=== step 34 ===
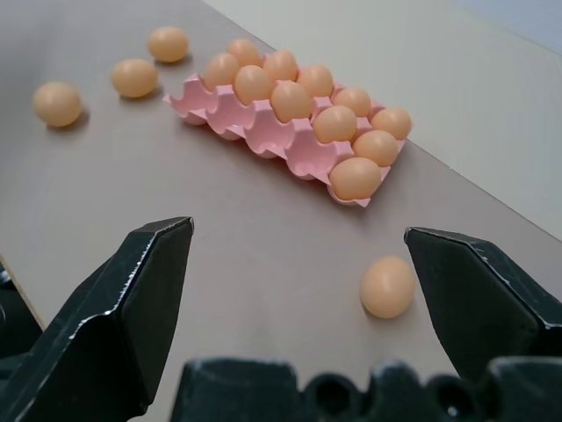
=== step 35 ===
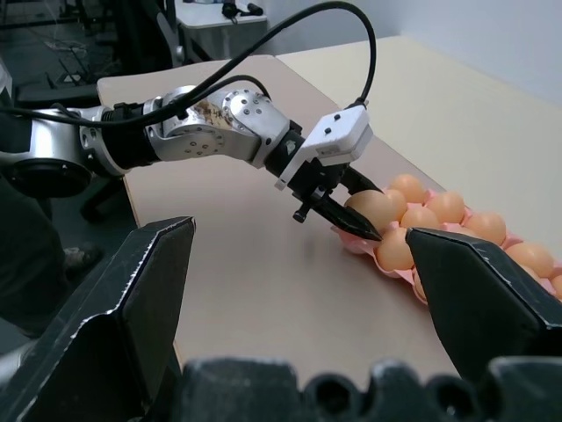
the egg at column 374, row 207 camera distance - 13.9 inches
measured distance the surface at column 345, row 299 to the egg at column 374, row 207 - 3.8 inches
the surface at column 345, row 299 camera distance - 13.4 inches
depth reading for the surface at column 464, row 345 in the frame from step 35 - 3.0 inches
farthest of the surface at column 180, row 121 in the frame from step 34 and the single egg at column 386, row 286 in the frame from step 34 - the surface at column 180, row 121 in the frame from step 34
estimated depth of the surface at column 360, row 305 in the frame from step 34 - 10.2 inches
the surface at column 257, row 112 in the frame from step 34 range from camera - 13.3 inches
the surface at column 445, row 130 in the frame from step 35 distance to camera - 22.9 inches
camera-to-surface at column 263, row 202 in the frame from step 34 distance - 12.3 inches
